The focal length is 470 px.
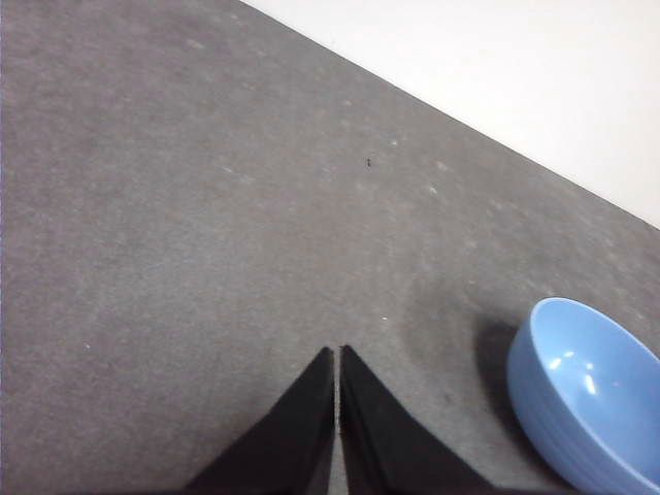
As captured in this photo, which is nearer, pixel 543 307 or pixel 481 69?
pixel 543 307

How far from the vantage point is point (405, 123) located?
60.5cm

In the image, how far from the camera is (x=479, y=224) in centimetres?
48.6

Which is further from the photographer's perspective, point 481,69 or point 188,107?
point 481,69

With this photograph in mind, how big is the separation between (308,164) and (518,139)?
1.438 feet

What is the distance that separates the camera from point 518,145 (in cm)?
72.5

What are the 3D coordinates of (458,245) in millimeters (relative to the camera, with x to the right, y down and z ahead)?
(111, -2, 433)

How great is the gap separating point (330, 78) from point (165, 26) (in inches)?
7.89

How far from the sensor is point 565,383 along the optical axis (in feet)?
1.090

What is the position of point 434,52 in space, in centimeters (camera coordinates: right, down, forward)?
(13.5, -27.4, 65.7)

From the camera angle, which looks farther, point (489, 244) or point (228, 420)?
point (489, 244)

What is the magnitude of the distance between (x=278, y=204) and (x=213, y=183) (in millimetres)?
49

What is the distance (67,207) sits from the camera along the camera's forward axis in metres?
0.258

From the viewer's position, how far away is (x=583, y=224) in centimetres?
63.7

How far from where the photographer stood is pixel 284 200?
1.172 ft

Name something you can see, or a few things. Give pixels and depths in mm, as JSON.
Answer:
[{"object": "blue bowl", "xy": [585, 394], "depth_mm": 331}]

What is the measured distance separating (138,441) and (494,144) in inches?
25.69

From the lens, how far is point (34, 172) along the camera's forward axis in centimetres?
26.5
